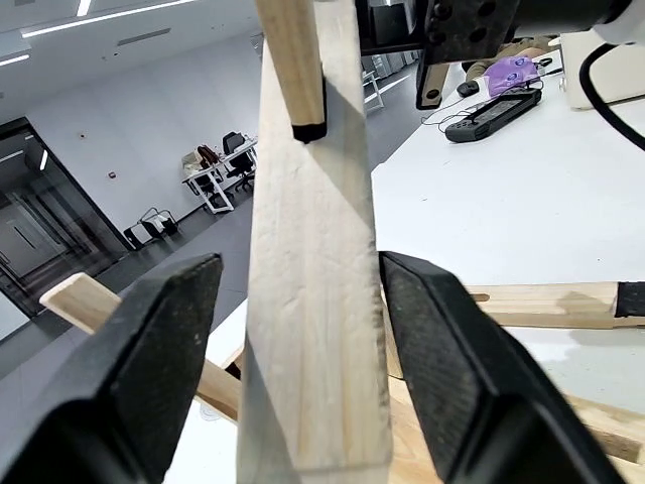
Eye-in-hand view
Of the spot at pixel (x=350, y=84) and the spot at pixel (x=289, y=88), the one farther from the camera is the spot at pixel (x=350, y=84).
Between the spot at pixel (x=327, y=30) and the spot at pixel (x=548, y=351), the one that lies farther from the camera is the spot at pixel (x=548, y=351).
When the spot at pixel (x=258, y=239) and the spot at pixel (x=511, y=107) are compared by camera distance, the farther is the spot at pixel (x=511, y=107).
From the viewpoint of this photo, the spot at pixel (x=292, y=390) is 3.0 inches away.
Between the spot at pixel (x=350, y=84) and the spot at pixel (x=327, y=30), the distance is 1.1 inches.
